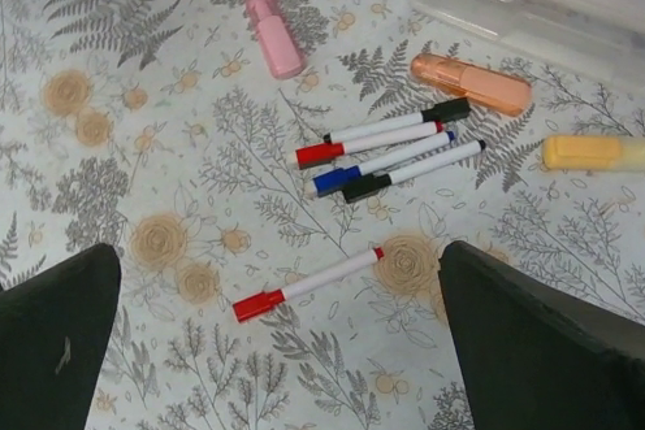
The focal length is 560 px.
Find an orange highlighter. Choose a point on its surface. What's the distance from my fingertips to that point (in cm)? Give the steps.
Where the fingertips would meet: pixel (279, 254), depth ≈ 14.9 cm
Orange highlighter: pixel (493, 88), depth ≈ 39.5 cm
Forward = object depth - fingertip depth = 39.5 - 14.9 = 24.6 cm
Right of the fingertips ≈ 14.9 cm
Down from the fingertips ≈ -8.6 cm
Distance = √(forward² + right² + down²) = √(24.6² + 14.9² + (-8.6)²) = 30.0 cm
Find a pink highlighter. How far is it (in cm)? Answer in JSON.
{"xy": [282, 55], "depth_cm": 41.9}
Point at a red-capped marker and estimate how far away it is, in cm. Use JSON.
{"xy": [316, 153], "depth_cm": 39.3}
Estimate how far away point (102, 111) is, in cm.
43.5
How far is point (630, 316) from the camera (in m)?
0.352
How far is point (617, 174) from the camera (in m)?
0.381
